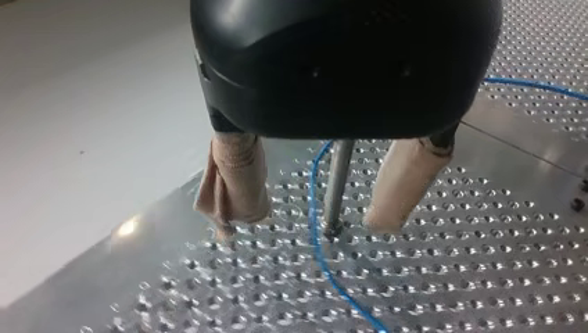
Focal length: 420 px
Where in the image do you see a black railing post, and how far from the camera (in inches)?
I can't spot any black railing post.
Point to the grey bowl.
This image doesn't seem to have a grey bowl in it.
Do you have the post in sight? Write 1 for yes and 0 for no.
1
